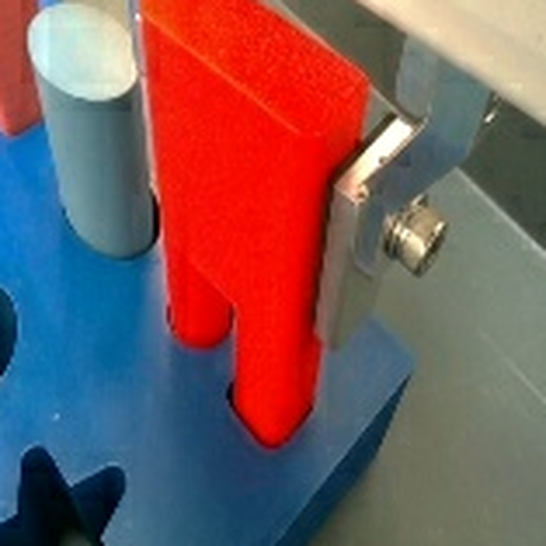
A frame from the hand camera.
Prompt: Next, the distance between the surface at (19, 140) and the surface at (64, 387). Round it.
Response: Around 9cm.

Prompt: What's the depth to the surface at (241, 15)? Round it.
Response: Around 12cm.

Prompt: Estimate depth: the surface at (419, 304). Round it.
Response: Around 26cm.

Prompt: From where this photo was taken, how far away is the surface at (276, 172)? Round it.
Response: Around 11cm.

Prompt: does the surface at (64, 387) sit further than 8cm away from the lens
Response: Yes.

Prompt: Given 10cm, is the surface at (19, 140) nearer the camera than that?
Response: No.

